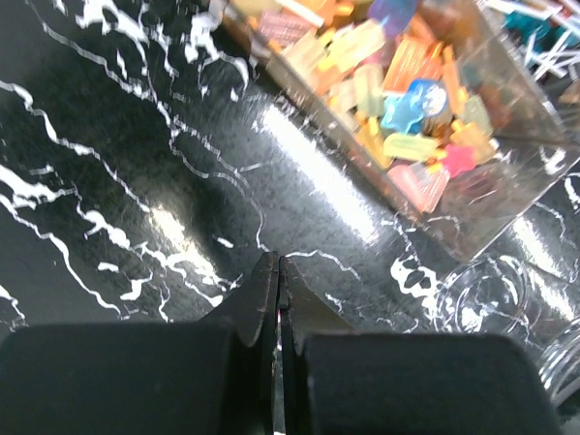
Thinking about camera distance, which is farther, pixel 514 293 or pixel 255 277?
pixel 514 293

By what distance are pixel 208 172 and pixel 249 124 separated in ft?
0.12

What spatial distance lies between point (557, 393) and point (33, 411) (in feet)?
0.14

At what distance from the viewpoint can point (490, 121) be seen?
218mm

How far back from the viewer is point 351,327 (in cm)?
7.7

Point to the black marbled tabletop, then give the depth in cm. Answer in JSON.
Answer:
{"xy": [119, 172], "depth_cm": 20.6}

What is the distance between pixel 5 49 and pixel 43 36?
0.74 inches

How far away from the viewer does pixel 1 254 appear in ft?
0.67

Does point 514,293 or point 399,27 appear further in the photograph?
point 514,293

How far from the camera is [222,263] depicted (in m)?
0.23

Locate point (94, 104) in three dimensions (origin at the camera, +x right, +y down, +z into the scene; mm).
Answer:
(-102, -59, 194)

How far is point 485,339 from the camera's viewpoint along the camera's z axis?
0.109 ft

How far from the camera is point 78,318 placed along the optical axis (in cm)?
22.4

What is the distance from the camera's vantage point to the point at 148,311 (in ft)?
0.76

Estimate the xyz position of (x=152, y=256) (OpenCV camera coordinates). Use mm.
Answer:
(-82, 23, 222)

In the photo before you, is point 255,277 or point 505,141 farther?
point 505,141

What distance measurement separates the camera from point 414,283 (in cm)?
26.7

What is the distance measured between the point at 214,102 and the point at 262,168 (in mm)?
46
